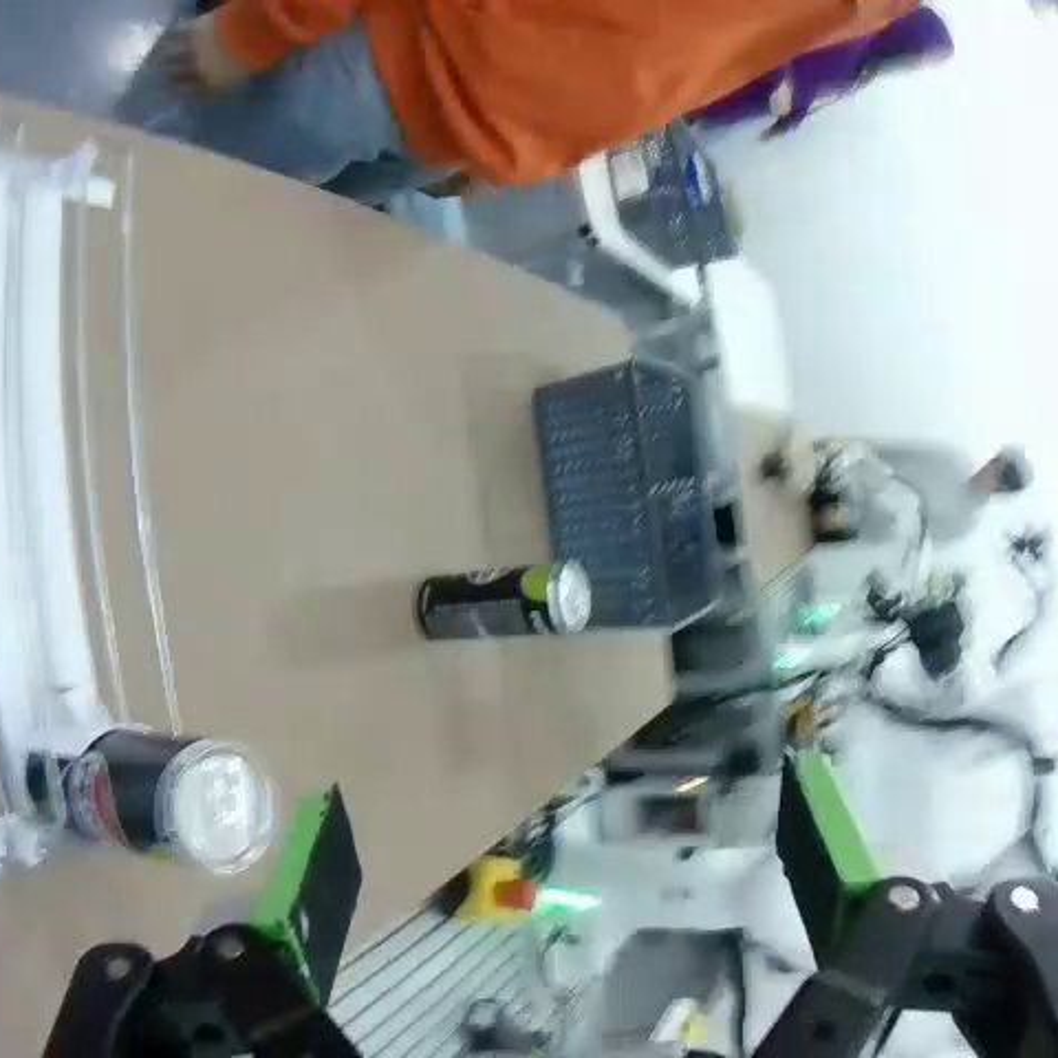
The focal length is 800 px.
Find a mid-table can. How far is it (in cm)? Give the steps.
Location: (503, 602)
Endpoints: (415, 605), (589, 597)
Span in pixels = sqrt((589 - 415)**2 + (605 - 597)**2) = 174 px
Real span ~ 15.0 cm
Distance = focal length * real span / span in pixels = 800 * 15.0 / 174 = 69.0 cm
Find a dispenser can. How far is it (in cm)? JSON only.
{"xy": [153, 796], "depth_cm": 27.8}
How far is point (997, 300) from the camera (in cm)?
342.9
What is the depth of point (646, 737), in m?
2.927
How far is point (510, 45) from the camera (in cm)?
58.2
